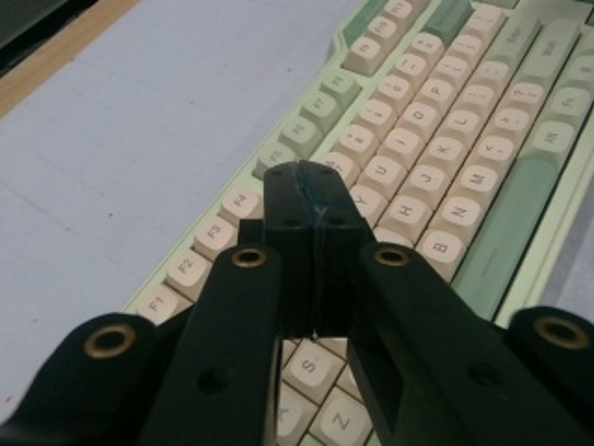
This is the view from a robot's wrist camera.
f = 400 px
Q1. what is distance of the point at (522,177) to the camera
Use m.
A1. 0.175 m.

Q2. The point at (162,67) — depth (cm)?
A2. 31.6 cm.

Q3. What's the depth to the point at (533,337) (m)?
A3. 0.063 m.

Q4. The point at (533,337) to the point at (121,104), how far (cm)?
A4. 31.1 cm.

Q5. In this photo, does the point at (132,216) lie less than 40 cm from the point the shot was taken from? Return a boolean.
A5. True

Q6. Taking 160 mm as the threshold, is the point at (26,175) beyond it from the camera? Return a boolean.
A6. True

